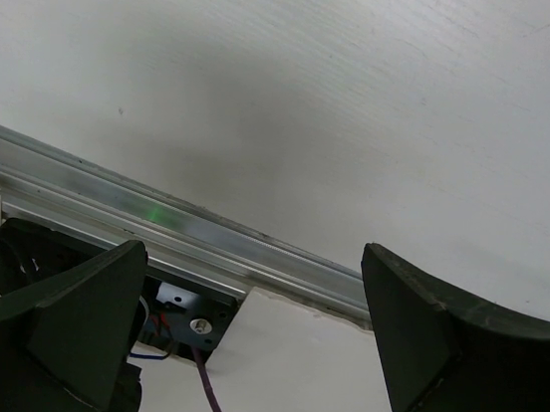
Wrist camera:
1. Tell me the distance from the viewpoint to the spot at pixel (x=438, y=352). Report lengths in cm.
approx. 8.4 cm
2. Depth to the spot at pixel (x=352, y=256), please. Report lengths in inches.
approx. 11.6 in
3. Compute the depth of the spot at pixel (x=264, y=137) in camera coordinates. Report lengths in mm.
approx. 249 mm
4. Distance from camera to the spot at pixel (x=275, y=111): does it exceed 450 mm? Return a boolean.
false
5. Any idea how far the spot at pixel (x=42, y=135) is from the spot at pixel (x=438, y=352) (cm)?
approx. 27.4 cm
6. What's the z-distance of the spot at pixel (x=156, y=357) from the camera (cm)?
approx. 37.3 cm
